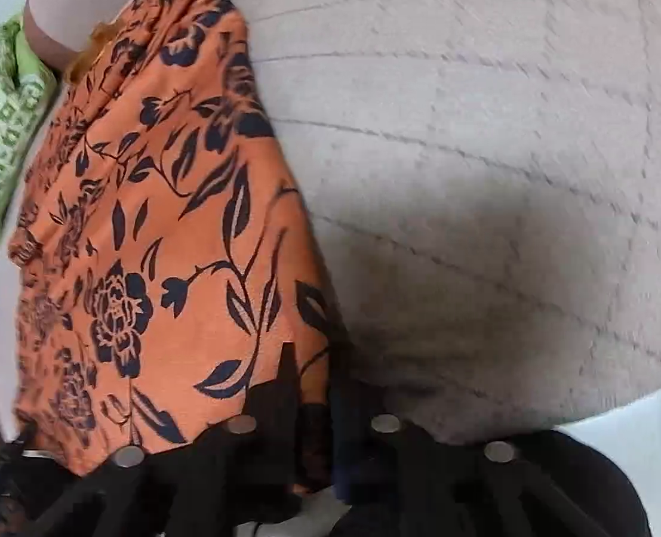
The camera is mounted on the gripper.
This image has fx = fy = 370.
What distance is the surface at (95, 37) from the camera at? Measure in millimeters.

324 millimeters

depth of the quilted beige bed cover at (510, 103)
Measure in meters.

0.095 meters

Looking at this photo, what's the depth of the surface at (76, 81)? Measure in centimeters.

35.8 centimeters

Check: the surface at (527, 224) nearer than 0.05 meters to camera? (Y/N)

N

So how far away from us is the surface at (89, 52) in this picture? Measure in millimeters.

336 millimeters

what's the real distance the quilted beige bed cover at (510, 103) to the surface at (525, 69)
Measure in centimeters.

1.4 centimeters

